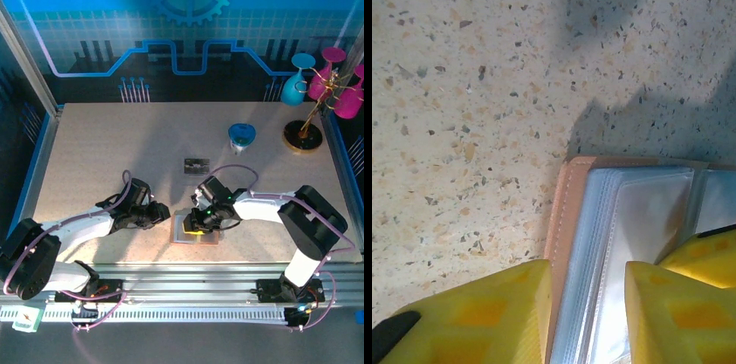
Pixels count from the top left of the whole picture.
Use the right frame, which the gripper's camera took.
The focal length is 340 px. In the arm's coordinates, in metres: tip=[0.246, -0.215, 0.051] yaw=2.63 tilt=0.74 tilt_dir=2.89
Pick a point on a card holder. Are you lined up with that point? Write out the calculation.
Card holder: pixel (653, 198)
Going straight down, the gripper lands at: (513, 223)
Gap right in the picture ≈ 0.062 m
Gap up in the picture ≈ -0.004 m
Picture right, in the arm's axes = (cos(yaw), sin(yaw)) = (cos(2.63), sin(2.63)) = (-0.872, 0.490)
Picture up, in the arm's axes = (-sin(yaw), cos(yaw)) = (-0.490, -0.872)
Move = gap right * picture right + gap up * picture up = 0.062 * (-0.872, 0.490) + (-0.004) * (-0.490, -0.872) = (-0.052, 0.034) m
Goal = tip + move = (0.246, -0.215) + (-0.052, 0.034) = (0.194, -0.181) m
Distance to move = sqrt((-0.052)^2 + 0.034^2) = 0.062 m
Lined up (within 0.02 m)? 0.062 >= 0.02, so no
